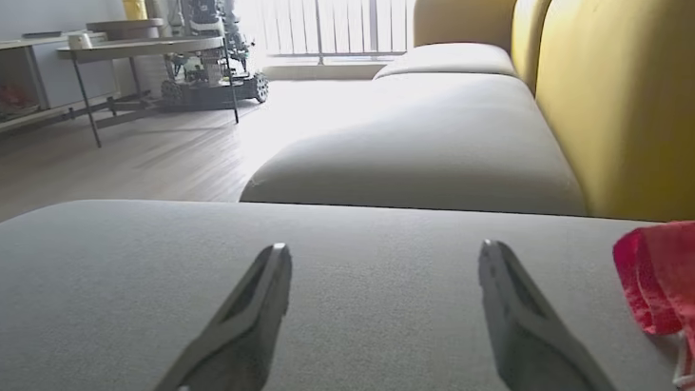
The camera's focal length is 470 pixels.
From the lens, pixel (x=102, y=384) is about 0.3 m away.
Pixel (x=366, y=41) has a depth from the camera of 3.9 m.
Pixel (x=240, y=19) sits 3.1 m from the camera.
